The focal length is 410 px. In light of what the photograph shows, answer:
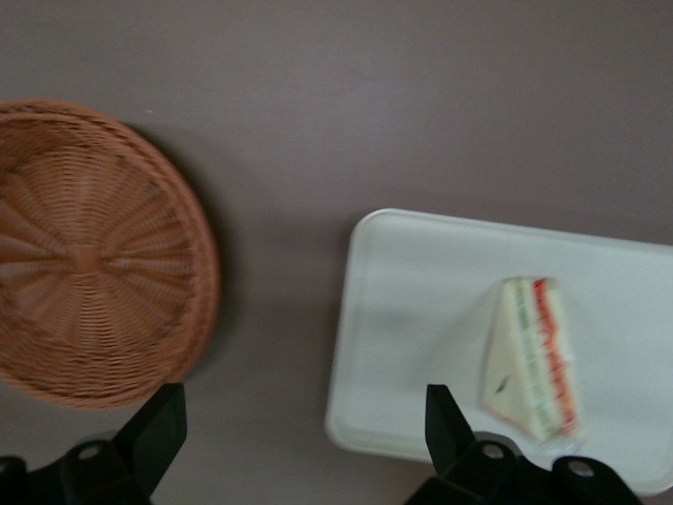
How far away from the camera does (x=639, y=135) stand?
36.1 centimetres

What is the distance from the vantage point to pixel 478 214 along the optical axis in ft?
1.271

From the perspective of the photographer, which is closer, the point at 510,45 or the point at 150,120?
the point at 510,45

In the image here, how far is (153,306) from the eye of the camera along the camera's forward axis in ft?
1.370

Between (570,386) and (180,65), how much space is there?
0.443 m

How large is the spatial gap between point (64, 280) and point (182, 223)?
144mm

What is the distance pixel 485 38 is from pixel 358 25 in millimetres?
111

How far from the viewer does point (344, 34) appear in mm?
359

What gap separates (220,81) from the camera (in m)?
0.375

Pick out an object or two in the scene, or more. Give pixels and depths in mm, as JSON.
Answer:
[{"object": "cream tray", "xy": [421, 316], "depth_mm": 414}, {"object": "round reddish-brown wicker basket", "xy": [84, 253], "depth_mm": 408}, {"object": "sandwich", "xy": [531, 359], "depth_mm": 353}]

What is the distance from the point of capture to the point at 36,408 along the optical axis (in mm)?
476

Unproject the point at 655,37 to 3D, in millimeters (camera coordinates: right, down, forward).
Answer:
(266, -185, 343)

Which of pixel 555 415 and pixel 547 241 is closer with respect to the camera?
pixel 555 415

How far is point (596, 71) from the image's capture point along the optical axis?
35.2 centimetres

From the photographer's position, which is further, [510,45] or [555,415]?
[510,45]

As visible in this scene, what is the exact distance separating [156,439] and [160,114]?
1.128 feet

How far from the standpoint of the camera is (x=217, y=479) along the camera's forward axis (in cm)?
48.2

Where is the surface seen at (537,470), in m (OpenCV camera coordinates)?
(0.050, 0.054, 0.103)
